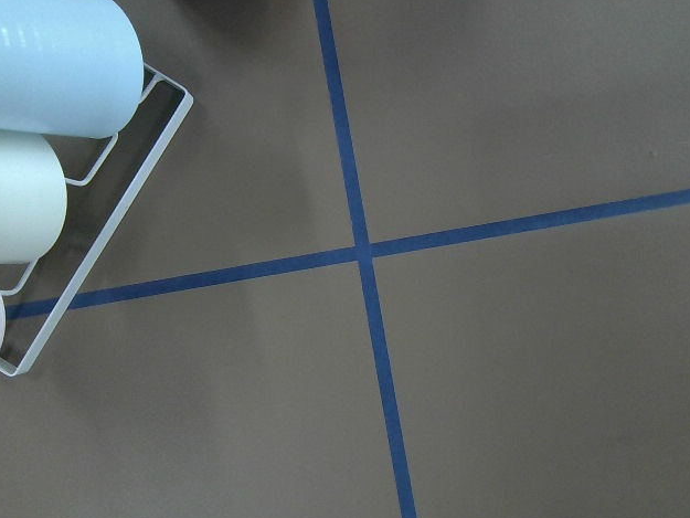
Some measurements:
the spot at pixel 639,297 z distance from camera (centimetres) ... 34.7
range to the spot at pixel 184,333 (centimetres) ... 35.1
camera-to-spot at pixel 555,285 distance (centimetres) ... 34.8
